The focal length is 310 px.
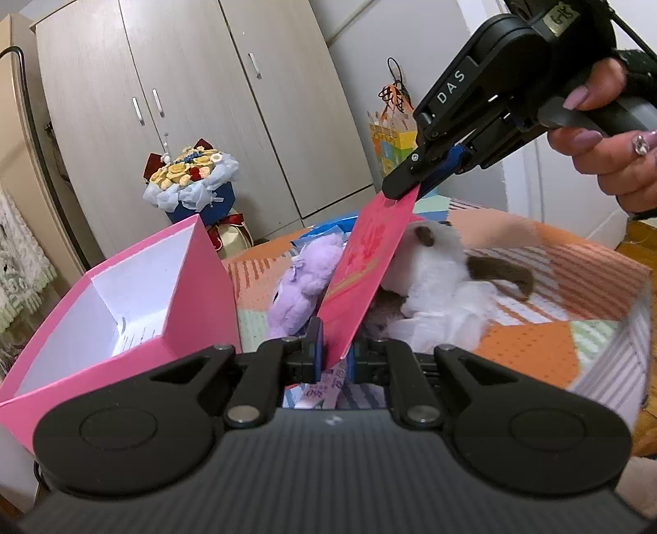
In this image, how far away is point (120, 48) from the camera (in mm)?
661

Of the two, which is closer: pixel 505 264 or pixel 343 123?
pixel 505 264

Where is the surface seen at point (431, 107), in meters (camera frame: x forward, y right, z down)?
(0.139, 0.051, -0.076)

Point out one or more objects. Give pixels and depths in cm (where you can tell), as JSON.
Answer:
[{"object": "flower box", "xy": [193, 181], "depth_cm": 68.3}, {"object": "purple plush", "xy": [304, 279]}, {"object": "flat pink card", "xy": [366, 267]}, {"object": "wardrobe", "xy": [197, 82], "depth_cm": 82.9}, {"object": "open pink box", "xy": [136, 296], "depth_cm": 37.0}]

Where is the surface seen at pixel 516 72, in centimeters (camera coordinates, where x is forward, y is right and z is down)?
(11.0, 8.9, -8.8)

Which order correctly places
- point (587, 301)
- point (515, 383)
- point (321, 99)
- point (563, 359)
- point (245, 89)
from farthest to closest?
1. point (321, 99)
2. point (245, 89)
3. point (587, 301)
4. point (563, 359)
5. point (515, 383)

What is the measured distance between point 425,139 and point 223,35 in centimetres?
104.4

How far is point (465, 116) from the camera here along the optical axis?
13.7 cm

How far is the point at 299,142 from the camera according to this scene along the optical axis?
3.429 ft

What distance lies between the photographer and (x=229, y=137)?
93.2 cm

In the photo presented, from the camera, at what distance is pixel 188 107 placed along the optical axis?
840 mm

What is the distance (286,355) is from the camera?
10.4cm

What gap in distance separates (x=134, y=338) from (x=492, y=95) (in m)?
0.46

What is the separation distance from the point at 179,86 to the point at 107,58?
0.31m

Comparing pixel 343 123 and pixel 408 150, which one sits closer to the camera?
pixel 408 150

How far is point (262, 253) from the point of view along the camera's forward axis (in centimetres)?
52.4

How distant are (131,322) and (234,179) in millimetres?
501

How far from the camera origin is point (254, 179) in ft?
3.31
